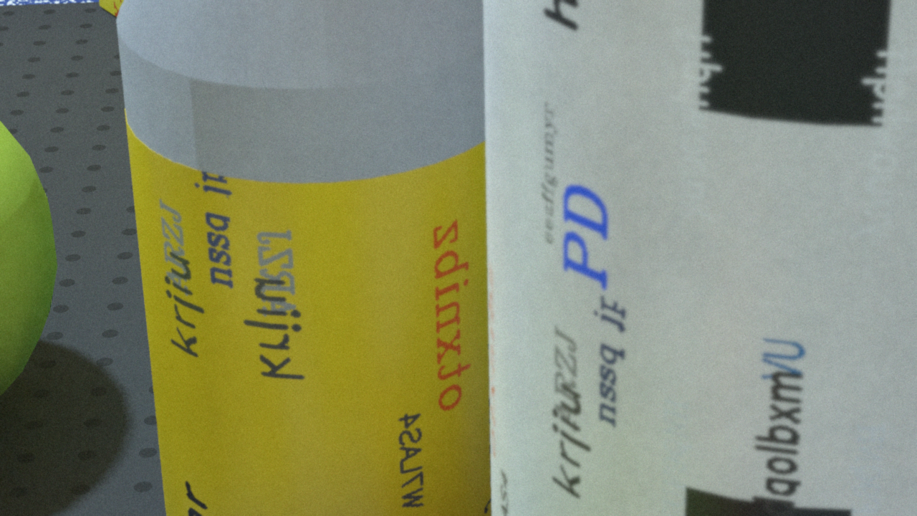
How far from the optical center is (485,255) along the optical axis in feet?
1.13

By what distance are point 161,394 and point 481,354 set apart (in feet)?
0.18

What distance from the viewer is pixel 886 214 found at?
23.6cm

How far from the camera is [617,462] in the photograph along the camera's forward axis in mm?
264

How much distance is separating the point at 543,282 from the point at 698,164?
0.03 meters

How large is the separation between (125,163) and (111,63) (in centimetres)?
6.6

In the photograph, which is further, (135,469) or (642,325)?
(135,469)

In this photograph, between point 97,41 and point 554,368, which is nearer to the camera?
point 554,368

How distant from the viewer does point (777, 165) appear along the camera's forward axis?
23.5 cm

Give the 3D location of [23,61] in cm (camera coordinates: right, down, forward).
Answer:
(-12.1, -5.5, 60.5)

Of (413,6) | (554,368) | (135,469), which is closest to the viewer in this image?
(554,368)

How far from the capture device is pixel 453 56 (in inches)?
12.78

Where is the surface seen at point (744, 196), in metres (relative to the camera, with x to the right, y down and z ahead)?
(0.031, -0.007, 0.238)

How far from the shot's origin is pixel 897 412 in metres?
0.25

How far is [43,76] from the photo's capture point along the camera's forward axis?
595 mm

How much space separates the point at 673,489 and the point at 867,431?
25mm

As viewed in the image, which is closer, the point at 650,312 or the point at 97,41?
the point at 650,312

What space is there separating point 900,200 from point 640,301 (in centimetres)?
3.3

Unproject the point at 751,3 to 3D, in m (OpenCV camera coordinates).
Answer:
(0.031, -0.027, 0.228)

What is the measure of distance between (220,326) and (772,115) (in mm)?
132

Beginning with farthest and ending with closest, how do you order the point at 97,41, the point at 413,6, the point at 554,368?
the point at 97,41
the point at 413,6
the point at 554,368

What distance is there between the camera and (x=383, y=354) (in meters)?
0.34

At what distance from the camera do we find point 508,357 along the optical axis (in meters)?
0.28
